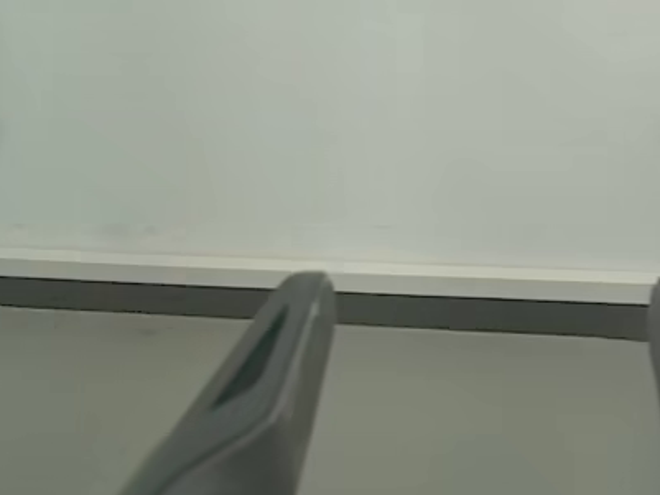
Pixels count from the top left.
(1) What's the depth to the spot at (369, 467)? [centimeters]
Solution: Roughly 62.6 centimeters.
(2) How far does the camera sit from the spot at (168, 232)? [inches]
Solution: Roughly 30.1 inches.
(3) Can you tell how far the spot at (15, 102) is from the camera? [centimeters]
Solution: Roughly 72.5 centimeters.
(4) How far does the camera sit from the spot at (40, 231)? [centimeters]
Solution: Roughly 81.2 centimeters.
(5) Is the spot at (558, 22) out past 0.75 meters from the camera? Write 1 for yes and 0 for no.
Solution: 0
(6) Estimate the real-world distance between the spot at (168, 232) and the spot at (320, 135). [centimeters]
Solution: Roughly 19.0 centimeters.
